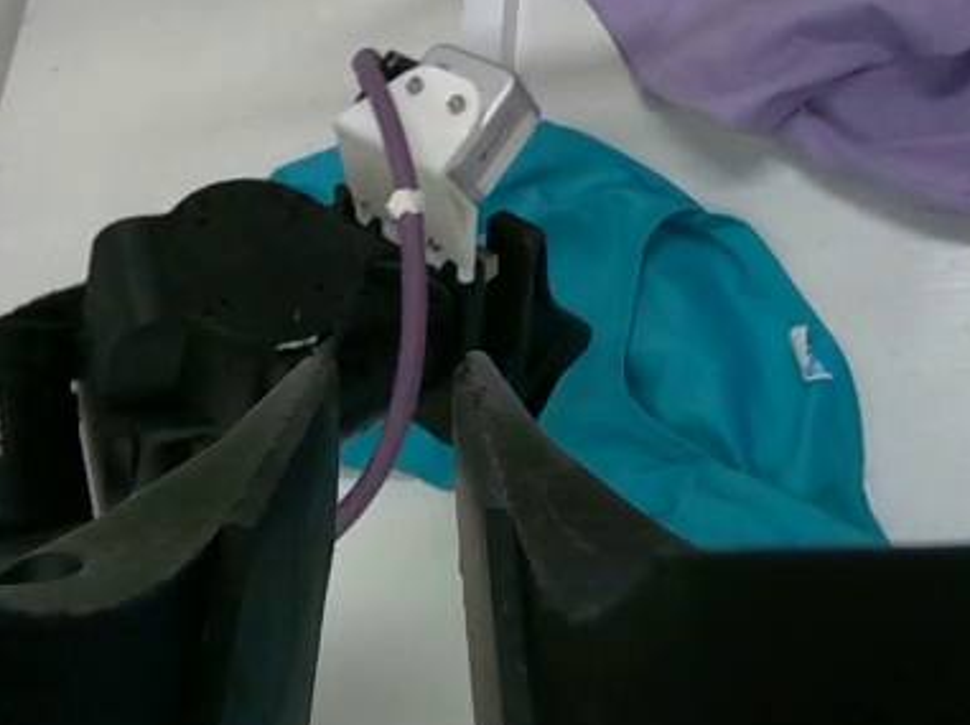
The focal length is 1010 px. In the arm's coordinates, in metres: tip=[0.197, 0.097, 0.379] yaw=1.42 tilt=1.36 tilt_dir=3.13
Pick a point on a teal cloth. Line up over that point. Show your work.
Teal cloth: pixel (711, 413)
Where the gripper would land: (891, 586)
Offset right in the image ≈ -0.054 m
Offset up in the image ≈ 0.076 m
Image right, in the arm's axes = (cos(yaw), sin(yaw)) = (cos(1.42), sin(1.42)) = (0.150, 0.989)
Image up, in the arm's axes = (-sin(yaw), cos(yaw)) = (-0.989, 0.150)
Move = offset right · image right + offset up · image up = -0.054 · (0.150, 0.989) + 0.076 · (-0.989, 0.150) = (-0.083, -0.042) m
Target = tip + move = (0.197, 0.097) + (-0.083, -0.042) = (0.114, 0.055) m
Distance to move = √((-0.083)² + (-0.042)²) = 0.093 m
Already lined up (within 0.02 m)? 0.093 ≥ 0.02, so no
